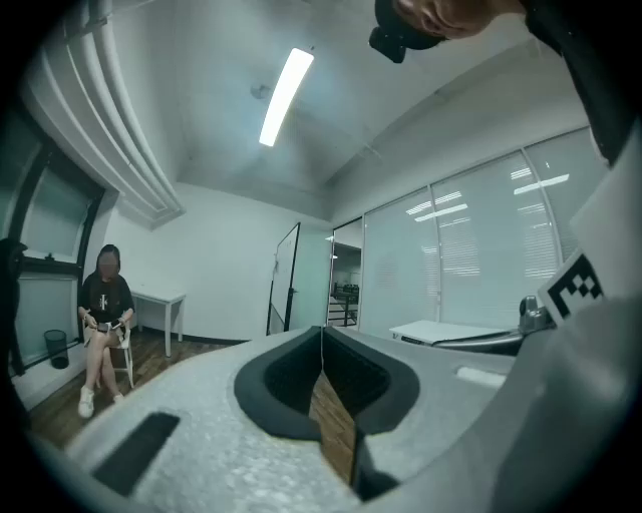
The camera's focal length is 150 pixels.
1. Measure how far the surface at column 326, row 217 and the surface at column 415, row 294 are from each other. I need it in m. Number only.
2.35
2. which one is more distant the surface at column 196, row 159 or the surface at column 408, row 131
surface at column 196, row 159
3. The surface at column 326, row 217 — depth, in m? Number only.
3.26
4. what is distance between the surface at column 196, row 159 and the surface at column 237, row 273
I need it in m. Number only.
2.33
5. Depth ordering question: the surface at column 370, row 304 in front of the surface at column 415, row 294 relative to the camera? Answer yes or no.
No.
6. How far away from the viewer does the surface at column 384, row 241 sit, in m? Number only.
1.99
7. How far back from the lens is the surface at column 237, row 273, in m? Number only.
2.26
